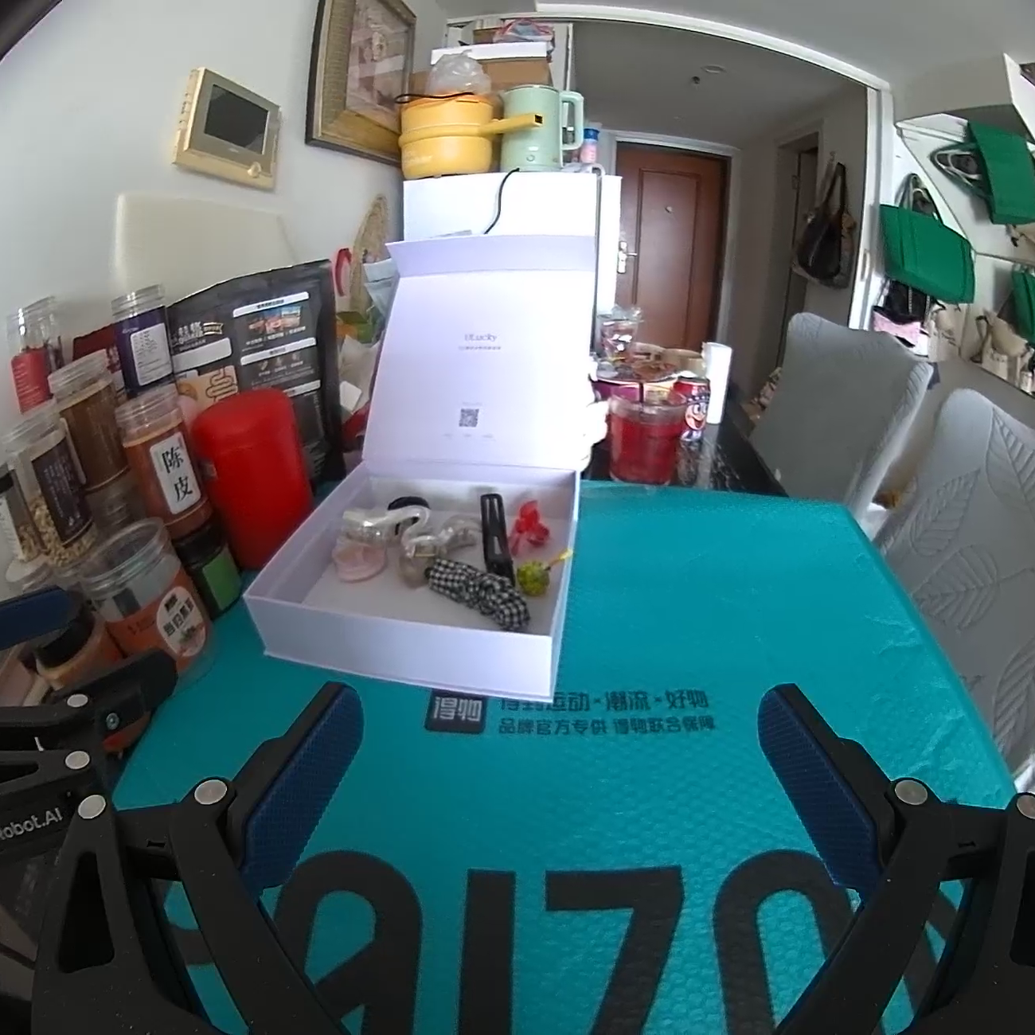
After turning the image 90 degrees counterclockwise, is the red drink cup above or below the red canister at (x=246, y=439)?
above
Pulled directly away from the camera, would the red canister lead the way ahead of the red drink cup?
no
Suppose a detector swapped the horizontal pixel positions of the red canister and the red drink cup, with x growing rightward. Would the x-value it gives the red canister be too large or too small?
too large
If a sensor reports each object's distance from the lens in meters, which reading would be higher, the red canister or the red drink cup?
the red drink cup
